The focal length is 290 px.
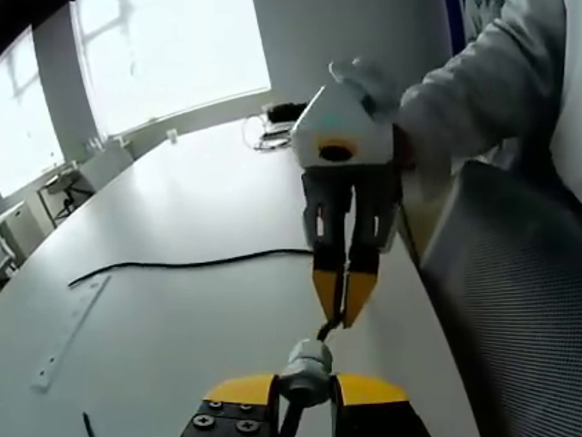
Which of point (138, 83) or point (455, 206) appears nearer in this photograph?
point (455, 206)

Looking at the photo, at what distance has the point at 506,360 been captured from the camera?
200 millimetres

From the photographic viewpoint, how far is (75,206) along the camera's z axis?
106.30 inches

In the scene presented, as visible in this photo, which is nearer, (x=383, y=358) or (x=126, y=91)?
(x=383, y=358)

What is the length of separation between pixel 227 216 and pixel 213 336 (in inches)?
13.26

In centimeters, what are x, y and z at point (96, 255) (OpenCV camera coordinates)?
(-50.4, 8.3, 62.9)

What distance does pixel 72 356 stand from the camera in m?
0.34

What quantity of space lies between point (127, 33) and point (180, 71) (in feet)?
2.38

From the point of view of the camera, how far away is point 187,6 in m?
1.86

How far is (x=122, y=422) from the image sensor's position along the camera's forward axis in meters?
0.24

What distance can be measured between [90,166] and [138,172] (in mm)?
424

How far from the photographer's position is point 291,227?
1.791ft

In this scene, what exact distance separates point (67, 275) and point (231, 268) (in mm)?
488

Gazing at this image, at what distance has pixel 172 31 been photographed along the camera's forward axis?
77.83 inches

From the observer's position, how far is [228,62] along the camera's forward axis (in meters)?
2.12

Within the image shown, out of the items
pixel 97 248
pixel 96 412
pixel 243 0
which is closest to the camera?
pixel 96 412

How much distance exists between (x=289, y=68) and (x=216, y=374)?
2.19 meters

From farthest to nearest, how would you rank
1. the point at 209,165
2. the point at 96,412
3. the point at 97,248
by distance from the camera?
the point at 209,165 → the point at 97,248 → the point at 96,412

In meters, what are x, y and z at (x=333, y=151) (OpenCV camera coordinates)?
(0.030, -0.047, 0.200)

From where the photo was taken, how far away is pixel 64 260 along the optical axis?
0.65 metres

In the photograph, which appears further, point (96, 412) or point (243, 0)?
point (243, 0)

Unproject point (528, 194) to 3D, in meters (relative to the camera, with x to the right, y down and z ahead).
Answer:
(0.230, -0.029, 0.215)

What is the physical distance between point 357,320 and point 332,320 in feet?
0.39
